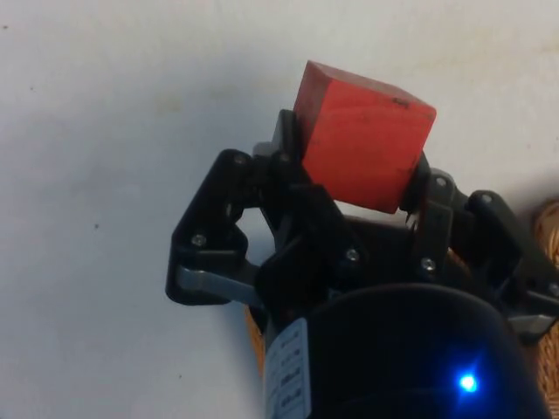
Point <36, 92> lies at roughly 0.363 meters from the camera.
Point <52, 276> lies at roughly 0.442 meters from the camera.
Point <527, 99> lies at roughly 0.405 meters from the camera.
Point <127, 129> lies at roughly 0.384 meters from the camera.
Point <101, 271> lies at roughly 0.445 meters from the camera.
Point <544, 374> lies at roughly 0.476 meters from the camera.
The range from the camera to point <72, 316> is 0.466 meters.
